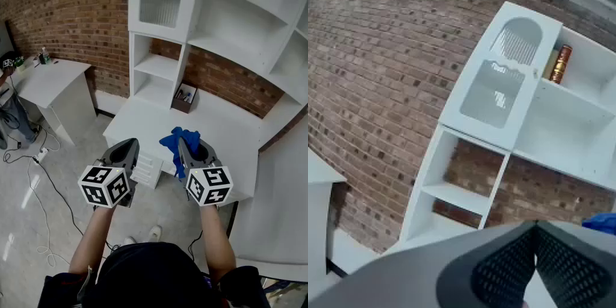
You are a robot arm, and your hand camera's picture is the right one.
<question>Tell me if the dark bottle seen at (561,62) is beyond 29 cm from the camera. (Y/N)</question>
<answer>Y.</answer>
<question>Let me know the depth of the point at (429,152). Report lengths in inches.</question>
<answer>27.2 in.</answer>
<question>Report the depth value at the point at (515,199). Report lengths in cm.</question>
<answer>Depth: 90.7 cm.</answer>
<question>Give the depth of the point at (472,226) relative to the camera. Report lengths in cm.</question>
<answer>About 91.6 cm.</answer>
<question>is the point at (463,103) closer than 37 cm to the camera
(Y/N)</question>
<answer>N.</answer>
